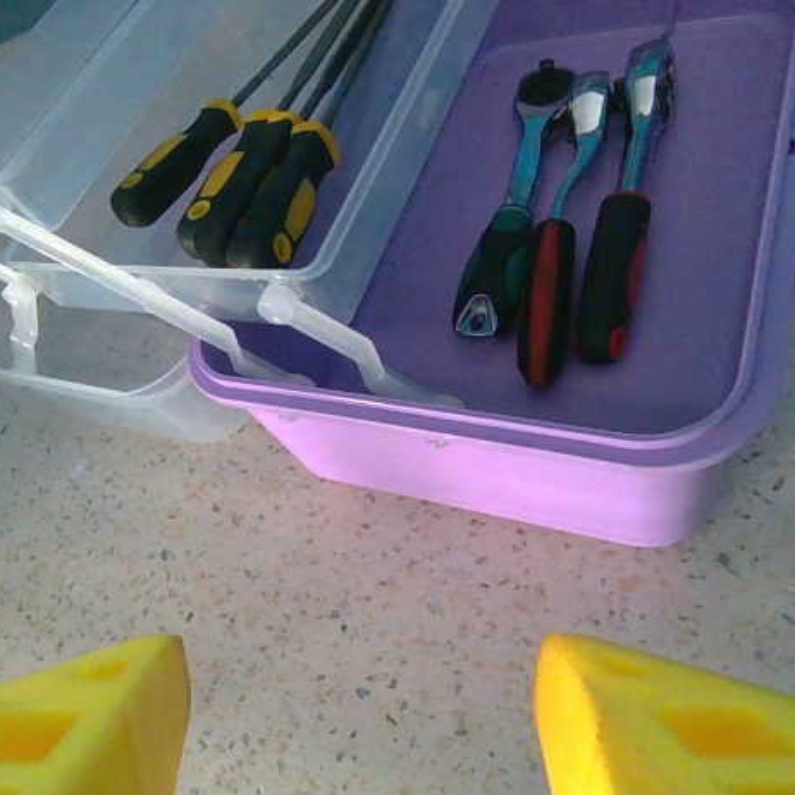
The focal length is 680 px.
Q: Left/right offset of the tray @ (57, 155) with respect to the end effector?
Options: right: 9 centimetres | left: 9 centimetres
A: left: 9 centimetres
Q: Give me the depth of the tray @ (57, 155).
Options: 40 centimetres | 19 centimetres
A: 19 centimetres
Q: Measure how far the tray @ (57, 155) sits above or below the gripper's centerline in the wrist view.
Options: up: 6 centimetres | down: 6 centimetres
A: up: 6 centimetres
